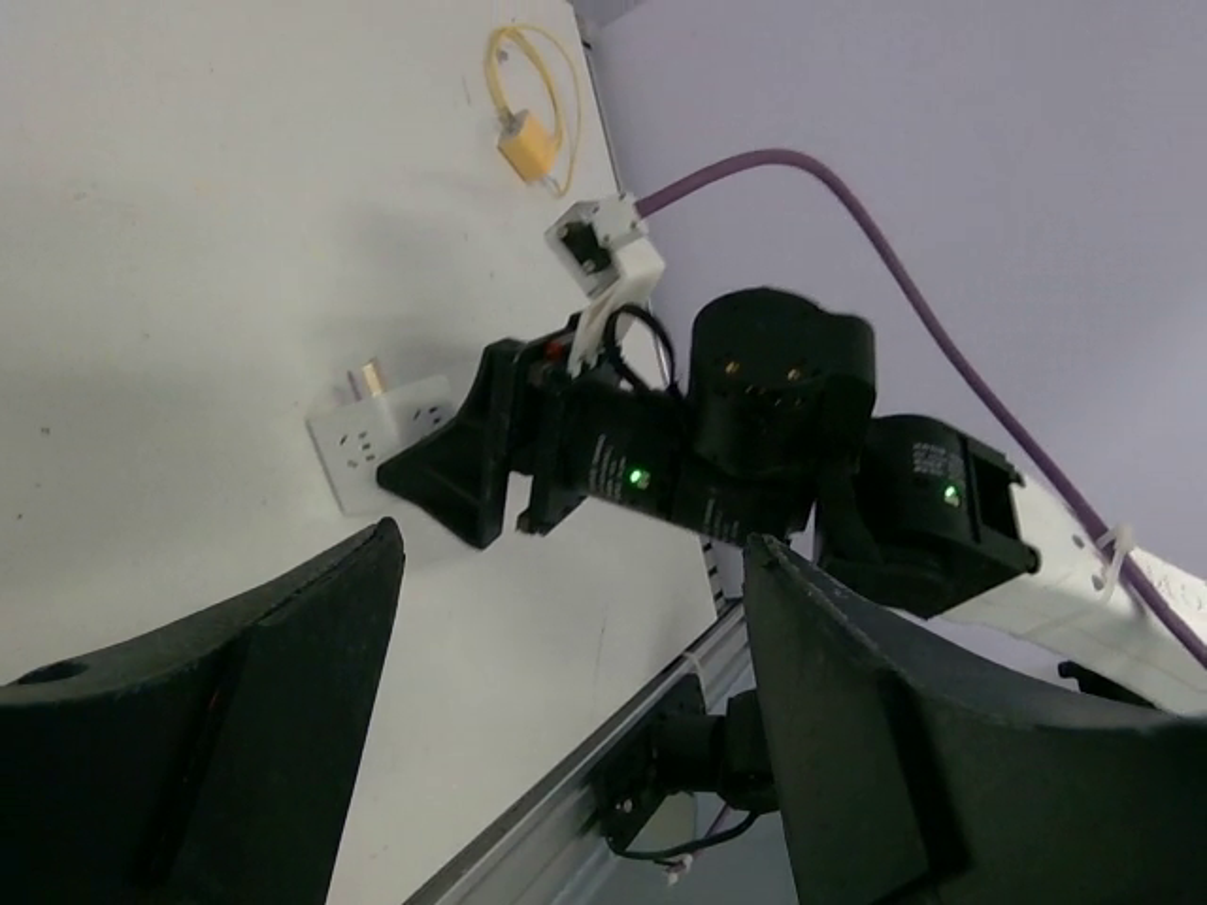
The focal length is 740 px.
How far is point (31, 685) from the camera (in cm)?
7.1
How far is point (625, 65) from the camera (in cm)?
87.0
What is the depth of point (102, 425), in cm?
32.0
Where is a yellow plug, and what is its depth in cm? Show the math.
Pixel: (525, 142)
Endpoints: (508, 121), (547, 172)
Size in pixels = √((547 − 508)² + (172 − 121)²) = 64 px
Physical size ≈ 5.2 cm
Distance from the camera = focal length × physical size / size in pixels = 740 × 5.2 / 64 = 60.1 cm
